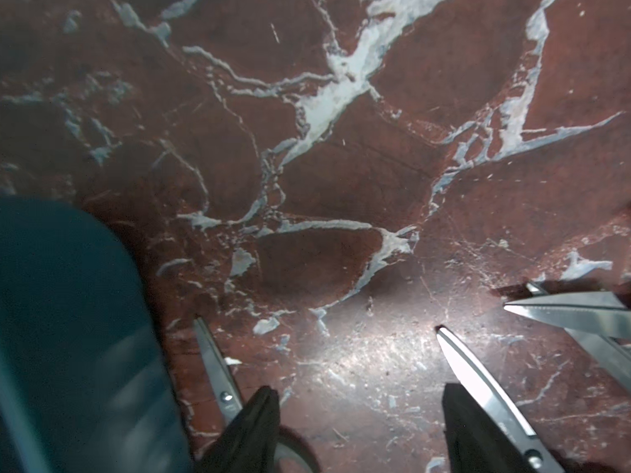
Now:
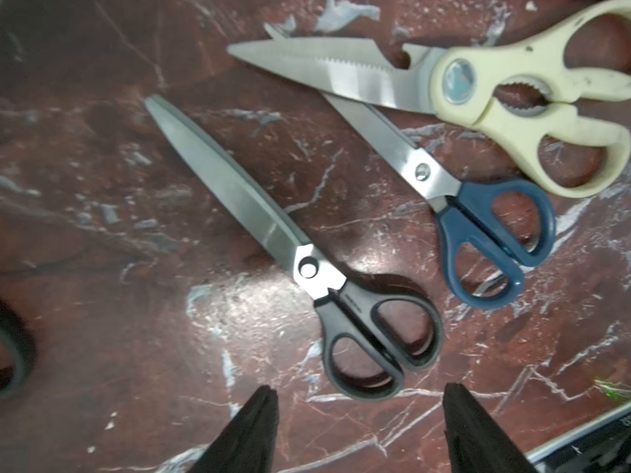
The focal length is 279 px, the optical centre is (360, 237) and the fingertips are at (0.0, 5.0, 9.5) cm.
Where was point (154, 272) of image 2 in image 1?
[409, 444]
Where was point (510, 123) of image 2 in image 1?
out of view
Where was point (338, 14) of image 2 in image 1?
[578, 268]
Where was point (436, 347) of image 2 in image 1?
out of view
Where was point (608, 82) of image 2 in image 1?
out of view
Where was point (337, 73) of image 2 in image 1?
[582, 318]
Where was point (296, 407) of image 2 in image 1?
out of view
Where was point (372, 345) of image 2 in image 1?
out of view
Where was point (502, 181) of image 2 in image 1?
out of view
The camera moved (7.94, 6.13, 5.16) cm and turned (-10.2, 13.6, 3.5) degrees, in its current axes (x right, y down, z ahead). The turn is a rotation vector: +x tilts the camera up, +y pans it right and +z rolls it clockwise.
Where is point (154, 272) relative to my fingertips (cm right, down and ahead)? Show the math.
Same point in image 1: (409, 444)
Lens distortion: small
With the camera's turn undone = (409, 444) rotated by (10.2, -13.6, -3.5) degrees = (350, 372)
Disparity in x = 350 - 154 = 196 px
Pixels from centre = 350 - 360 = -10 px
Depth = (focal length · move right - pixels from centre · move ahead) / disparity = (279 · 7.94 - (-10) · 5.16) / 196 = (2215.26 - (-51.6)) / 196 = 2266.86 / 196 = 11.6 cm
Right of the camera = (x - centre x) · depth / focal length = (154 - 360) · 11.6 / 279 = -8.6 cm
Down from the camera = (y - centre y) · depth / focal length = (272 - 237) · 11.6 / 279 = 1.5 cm
From the fingertips = (right, down, depth) - fingertips = (-8.6, 1.5, 11.6) - (0.0, 5.0, 9.5) = (-8.6, -3.5, 2.1) cm
Between the fingers? no
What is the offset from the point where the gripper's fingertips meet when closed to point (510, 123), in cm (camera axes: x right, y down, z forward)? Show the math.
Same point in image 1: out of view, so can't triangulate
Estimated depth ≈ 12.6 cm
Right of the camera ≈ 6.8 cm
Down from the camera ≈ -4.8 cm
From the fingertips = (right, down, depth) - fingertips = (6.8, -4.8, 12.6) - (0.0, 5.0, 9.5) = (6.8, -9.8, 3.1) cm
Between the fingers? no
